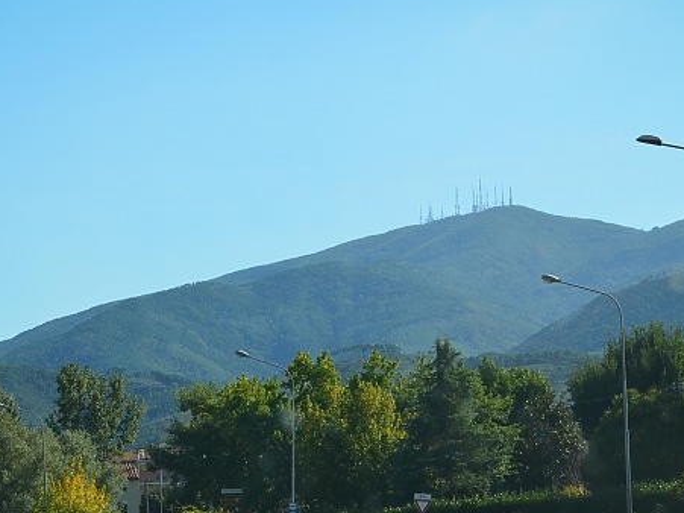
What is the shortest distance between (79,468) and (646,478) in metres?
41.3

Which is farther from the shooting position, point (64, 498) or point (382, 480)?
point (382, 480)

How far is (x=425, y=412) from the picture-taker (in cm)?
7740

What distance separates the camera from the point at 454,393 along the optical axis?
3045 inches

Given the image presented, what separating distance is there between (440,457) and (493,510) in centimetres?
775

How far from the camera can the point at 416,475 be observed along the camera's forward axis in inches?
2983

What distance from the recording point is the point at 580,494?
66.3m

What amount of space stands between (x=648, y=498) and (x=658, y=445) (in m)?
12.7

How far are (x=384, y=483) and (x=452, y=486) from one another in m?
5.00

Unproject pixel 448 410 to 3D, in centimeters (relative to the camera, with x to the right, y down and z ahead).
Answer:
(649, 943, 7691)

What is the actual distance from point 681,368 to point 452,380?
46.6 ft

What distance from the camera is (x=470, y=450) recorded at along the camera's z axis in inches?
3009

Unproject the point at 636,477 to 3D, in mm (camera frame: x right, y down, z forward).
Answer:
(17370, 13051, 74541)

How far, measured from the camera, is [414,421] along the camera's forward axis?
77663mm

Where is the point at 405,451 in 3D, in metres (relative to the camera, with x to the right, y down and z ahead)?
(3.90, 11.95, 76.81)

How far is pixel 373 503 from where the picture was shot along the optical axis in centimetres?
7790

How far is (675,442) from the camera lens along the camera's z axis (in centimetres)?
7335

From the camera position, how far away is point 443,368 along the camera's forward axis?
78.9 m

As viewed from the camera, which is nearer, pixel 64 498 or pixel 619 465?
pixel 64 498

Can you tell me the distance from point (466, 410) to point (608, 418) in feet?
29.5
